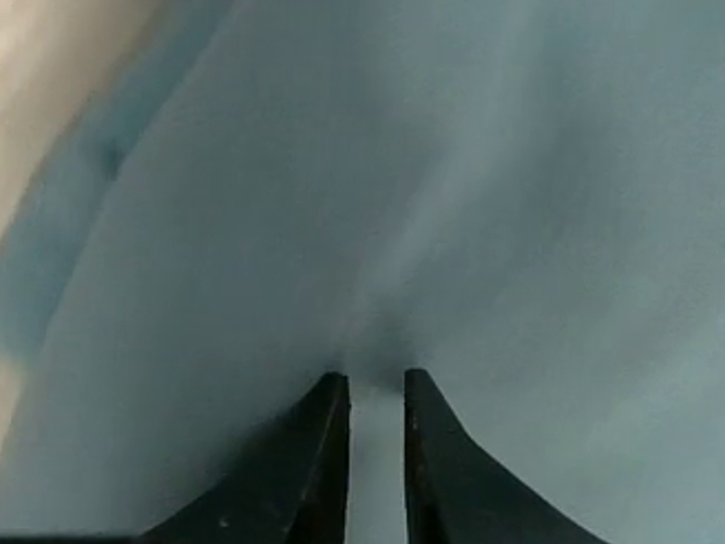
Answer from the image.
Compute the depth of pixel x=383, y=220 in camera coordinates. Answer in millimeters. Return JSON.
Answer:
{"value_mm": 119}
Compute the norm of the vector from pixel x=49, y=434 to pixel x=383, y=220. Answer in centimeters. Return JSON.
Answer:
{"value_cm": 6.3}
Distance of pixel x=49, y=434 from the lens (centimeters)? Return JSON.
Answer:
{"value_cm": 13.5}
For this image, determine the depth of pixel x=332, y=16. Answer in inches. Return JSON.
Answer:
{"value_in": 4.3}
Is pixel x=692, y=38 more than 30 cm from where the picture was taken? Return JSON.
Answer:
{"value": false}
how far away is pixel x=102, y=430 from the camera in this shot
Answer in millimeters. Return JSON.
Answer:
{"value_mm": 132}
